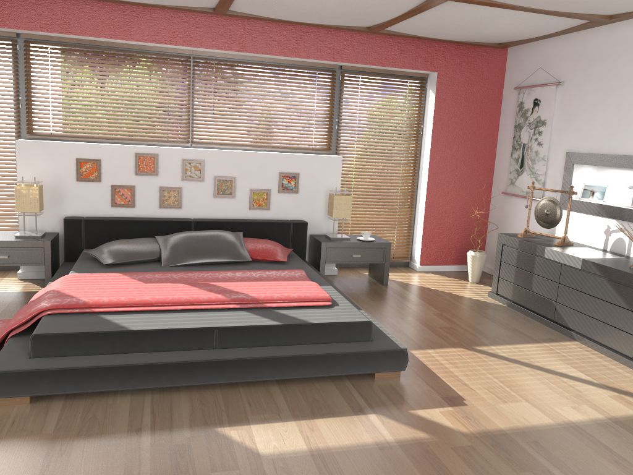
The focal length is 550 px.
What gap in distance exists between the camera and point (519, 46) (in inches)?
221

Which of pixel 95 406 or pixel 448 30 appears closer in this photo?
pixel 95 406

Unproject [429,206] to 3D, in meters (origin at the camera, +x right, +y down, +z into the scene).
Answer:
(1.22, -0.33, 5.89)

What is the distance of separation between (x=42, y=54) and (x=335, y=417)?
163 inches

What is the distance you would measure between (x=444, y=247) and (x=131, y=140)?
343cm

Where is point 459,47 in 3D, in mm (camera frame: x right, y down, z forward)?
(1474, -1958, 5647)

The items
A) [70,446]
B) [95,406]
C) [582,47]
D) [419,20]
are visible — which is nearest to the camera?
[70,446]

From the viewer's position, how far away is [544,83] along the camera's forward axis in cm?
526

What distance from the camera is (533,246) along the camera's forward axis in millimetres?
4539

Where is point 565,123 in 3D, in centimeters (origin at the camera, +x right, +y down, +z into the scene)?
(226, -103, 497)

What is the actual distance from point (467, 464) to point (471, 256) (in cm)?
339

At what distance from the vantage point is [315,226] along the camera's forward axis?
5.47 metres

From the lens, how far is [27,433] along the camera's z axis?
7.94 feet

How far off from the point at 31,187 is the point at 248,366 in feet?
8.82

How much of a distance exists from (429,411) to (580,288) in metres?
1.89

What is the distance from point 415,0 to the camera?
3967 millimetres

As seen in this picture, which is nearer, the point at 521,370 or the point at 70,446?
the point at 70,446

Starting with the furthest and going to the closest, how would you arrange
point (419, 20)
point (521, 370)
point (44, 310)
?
point (419, 20)
point (521, 370)
point (44, 310)

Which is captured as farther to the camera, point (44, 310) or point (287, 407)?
point (44, 310)

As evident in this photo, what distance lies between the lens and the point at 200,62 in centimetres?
515

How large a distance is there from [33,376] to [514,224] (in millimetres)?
4645

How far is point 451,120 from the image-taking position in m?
5.77

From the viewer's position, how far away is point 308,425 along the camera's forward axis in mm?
2628
